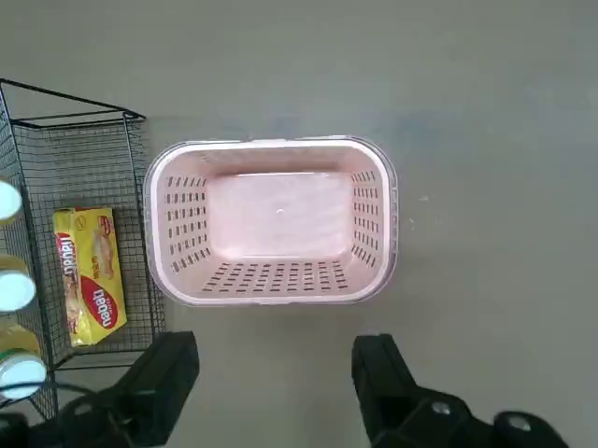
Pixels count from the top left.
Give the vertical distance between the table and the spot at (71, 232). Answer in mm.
roughly 99 mm
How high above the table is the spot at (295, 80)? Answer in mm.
roughly 0 mm
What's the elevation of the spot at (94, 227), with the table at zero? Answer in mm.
roughly 58 mm
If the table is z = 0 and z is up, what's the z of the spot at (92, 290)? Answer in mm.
roughly 75 mm
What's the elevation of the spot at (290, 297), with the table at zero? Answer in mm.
roughly 162 mm
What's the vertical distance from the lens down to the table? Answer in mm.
roughly 595 mm
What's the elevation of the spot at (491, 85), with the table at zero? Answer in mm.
roughly 0 mm
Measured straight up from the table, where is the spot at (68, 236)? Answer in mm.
roughly 99 mm
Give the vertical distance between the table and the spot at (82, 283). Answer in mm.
roughly 90 mm
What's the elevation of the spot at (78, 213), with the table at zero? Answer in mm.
roughly 85 mm
